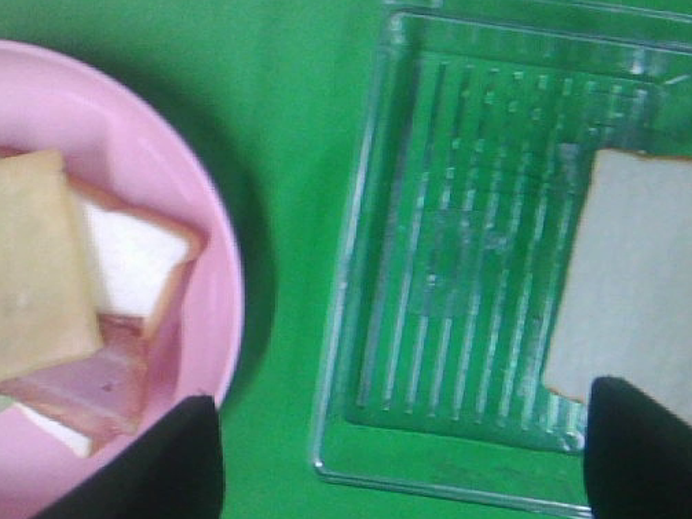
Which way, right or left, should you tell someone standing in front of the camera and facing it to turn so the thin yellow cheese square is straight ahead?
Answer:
right
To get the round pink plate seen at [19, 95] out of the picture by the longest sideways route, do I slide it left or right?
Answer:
right
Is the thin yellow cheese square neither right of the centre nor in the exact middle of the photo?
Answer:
yes
